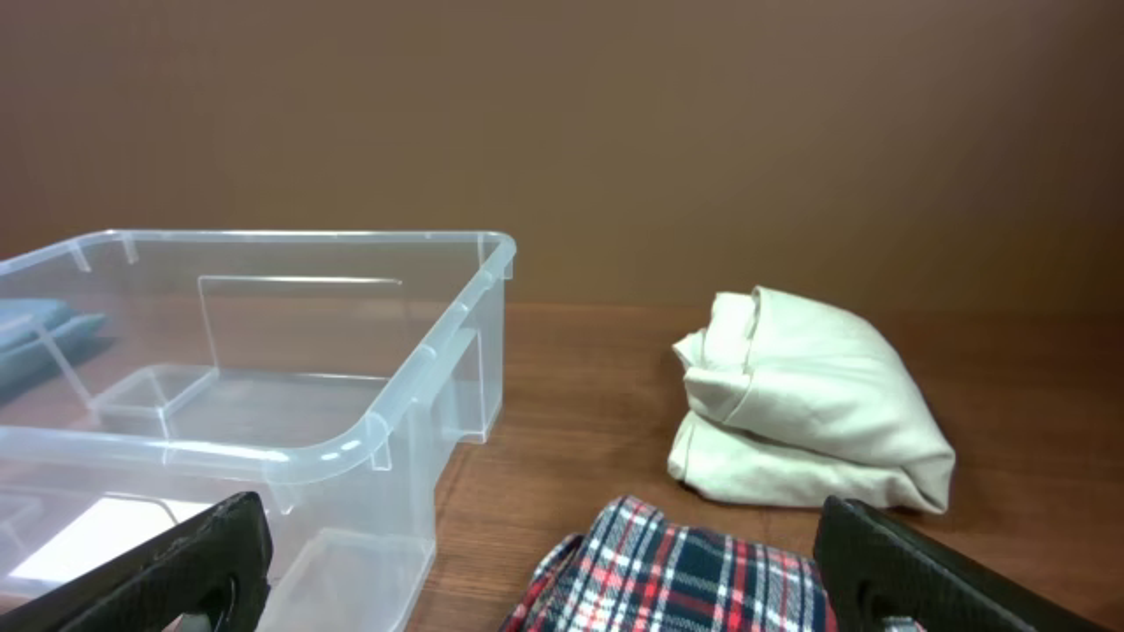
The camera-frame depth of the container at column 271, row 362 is 51.3 centimetres.
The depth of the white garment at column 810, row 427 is 32.8 centimetres.
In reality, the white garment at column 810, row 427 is 13.9 centimetres wide.
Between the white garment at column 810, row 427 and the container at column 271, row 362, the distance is 44.5 centimetres.
